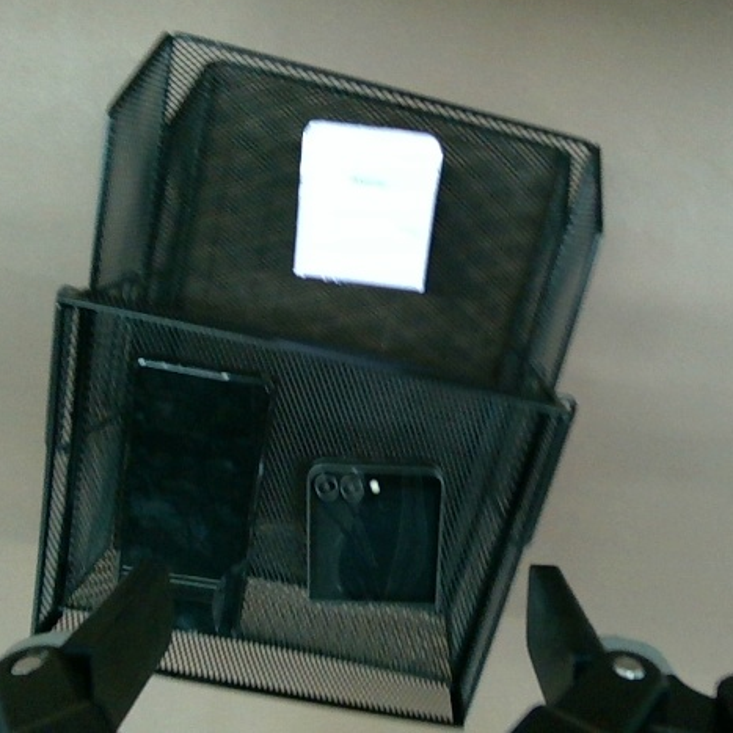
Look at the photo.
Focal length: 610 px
Left or right: which way must the jaws travel to line up with the rack near (93, 433)?
=> left
What is the depth gap between the gripper fingertips and the lavender phone near (368, 209), along the approach direction only (m)?
=> 0.187
How far does the hand need to go straight ahead to be even with the rack near (93, 433) (m)?
=> 0.183
Which vertical way does the arm shift, in its camera's picture, to aim straight at the lavender phone near (368, 209)?
=> up
